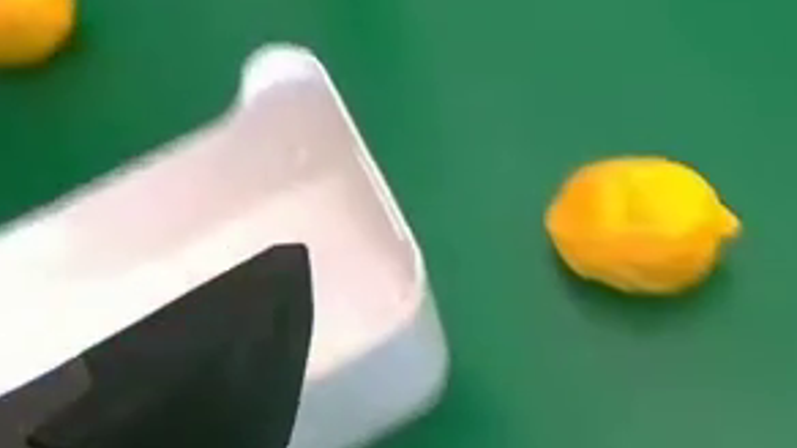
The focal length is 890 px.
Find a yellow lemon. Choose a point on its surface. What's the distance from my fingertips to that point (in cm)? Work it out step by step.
Where the fingertips would meet: pixel (582, 283), depth ≈ 10.9 cm
Yellow lemon: pixel (640, 222), depth ≈ 32.2 cm
Ahead = object depth − fingertip depth = 32.2 − 10.9 = 21.3 cm
Right of the fingertips ≈ 4.2 cm
Down from the fingertips ≈ 1.4 cm
Total distance = √(ahead² + right² + down²) = √(21.3² + 4.2² + 1.4²) = 21.8 cm
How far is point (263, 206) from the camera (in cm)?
40.1
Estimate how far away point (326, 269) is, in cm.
38.1
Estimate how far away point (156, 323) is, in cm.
8.1
